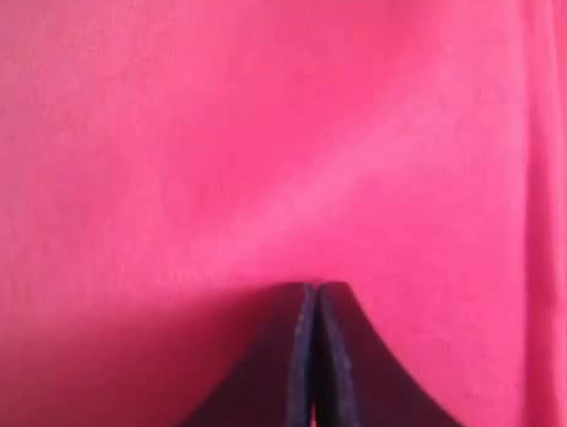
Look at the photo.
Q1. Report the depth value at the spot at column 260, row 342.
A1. About 9.4 cm

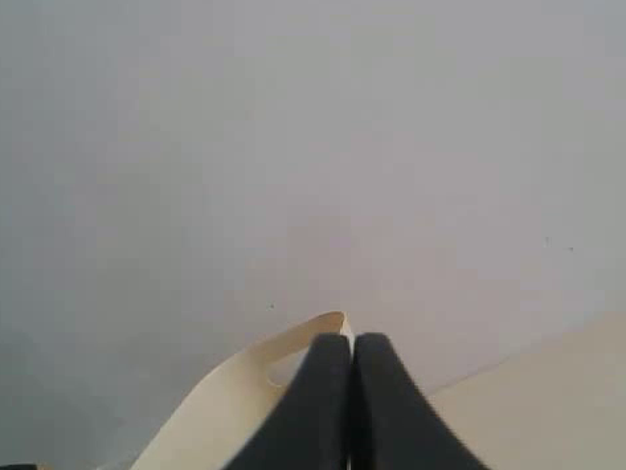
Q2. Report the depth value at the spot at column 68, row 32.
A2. About 64.3 cm

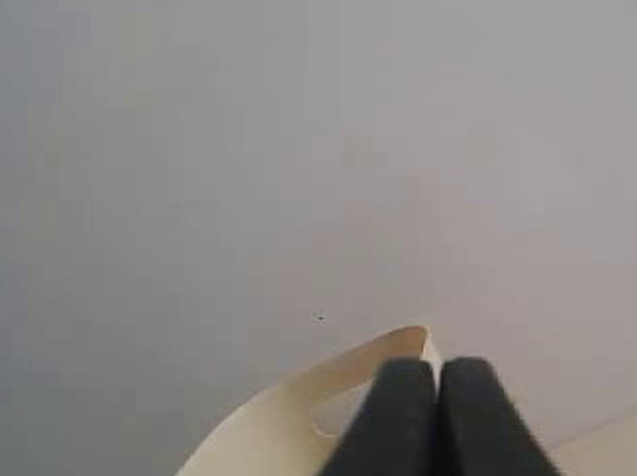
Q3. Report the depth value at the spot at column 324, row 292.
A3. About 69.4 cm

